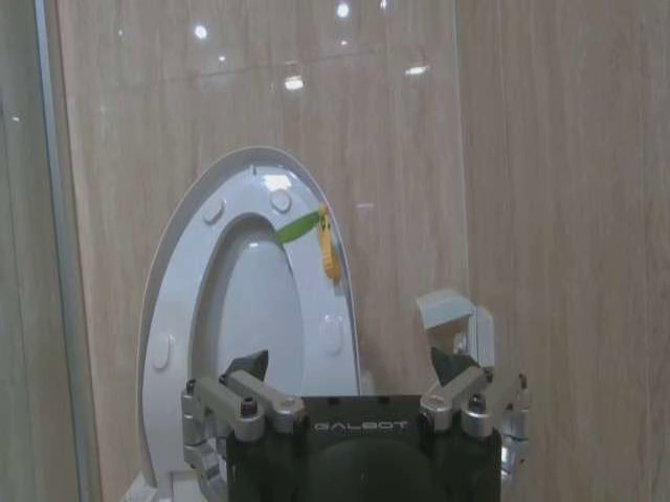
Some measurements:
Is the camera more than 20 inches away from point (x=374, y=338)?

yep

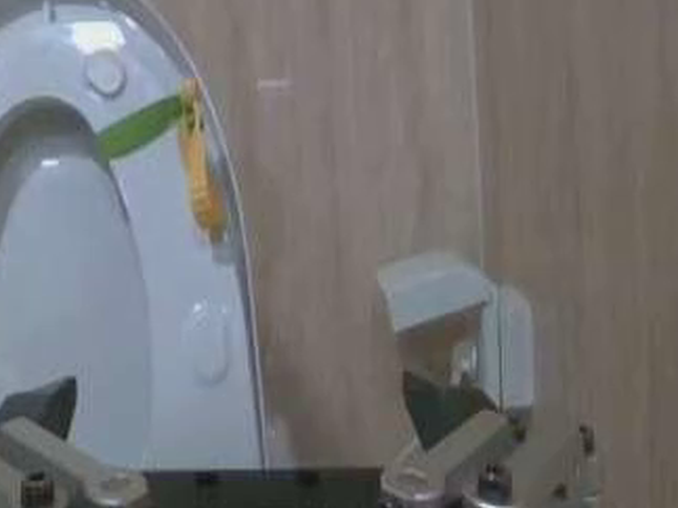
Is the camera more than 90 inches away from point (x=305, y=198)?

nope

